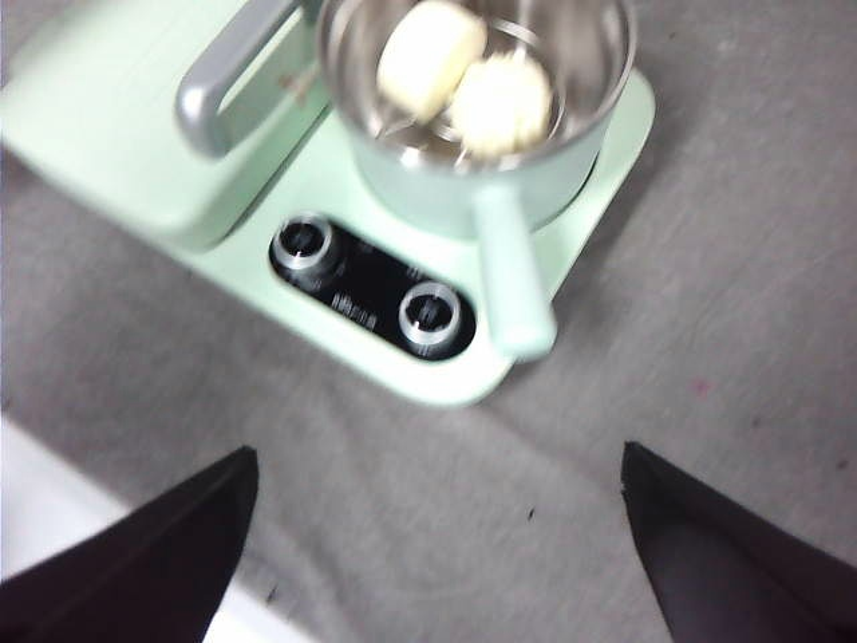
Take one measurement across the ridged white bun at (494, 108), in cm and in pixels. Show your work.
Physical span ≈ 5.2 cm
Opposite edges: (453, 125), (549, 88)
Span in pixels = √((549 - 453)² + (125 - 88)²) = 103 px
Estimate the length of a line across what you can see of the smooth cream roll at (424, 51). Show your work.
Physical span ≈ 4.1 cm
Opposite edges: (395, 29), (460, 79)
Span in pixels = √((460 - 395)² + (79 - 29)²) = 82 px
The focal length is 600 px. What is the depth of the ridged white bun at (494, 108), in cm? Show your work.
Distance = focal length · physical span / span in pixels = 600 · 5.2 / 103 = 30.3 cm
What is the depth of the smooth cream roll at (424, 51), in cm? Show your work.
Distance = focal length · physical span / span in pixels = 600 · 4.1 / 82 = 30.0 cm
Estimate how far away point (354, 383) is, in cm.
38.9
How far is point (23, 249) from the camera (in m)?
0.428
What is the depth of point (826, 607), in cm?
6.9
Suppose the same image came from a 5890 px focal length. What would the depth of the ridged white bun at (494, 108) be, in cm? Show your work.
Distance = focal length · physical span / span in pixels = 5890 · 5.2 / 103 = 297.4 cm
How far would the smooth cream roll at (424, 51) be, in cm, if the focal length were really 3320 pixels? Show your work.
Distance = focal length · physical span / span in pixels = 3320 · 4.1 / 82 = 166.0 cm
